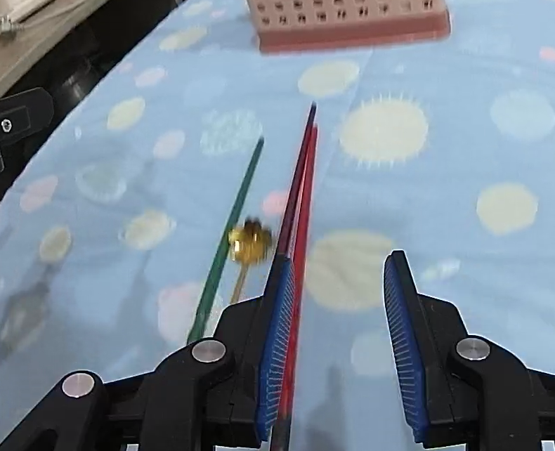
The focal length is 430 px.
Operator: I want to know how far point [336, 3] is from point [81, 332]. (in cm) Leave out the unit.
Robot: 33
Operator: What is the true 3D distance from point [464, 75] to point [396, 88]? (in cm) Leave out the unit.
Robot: 6
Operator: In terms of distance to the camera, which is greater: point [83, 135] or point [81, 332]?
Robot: point [83, 135]
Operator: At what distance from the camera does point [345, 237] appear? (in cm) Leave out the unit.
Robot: 25
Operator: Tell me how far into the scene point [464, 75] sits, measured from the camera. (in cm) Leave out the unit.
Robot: 30
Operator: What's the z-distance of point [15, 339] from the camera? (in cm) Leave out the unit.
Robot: 27
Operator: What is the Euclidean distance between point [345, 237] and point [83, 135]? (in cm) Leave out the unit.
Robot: 30
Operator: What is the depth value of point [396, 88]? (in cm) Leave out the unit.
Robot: 31
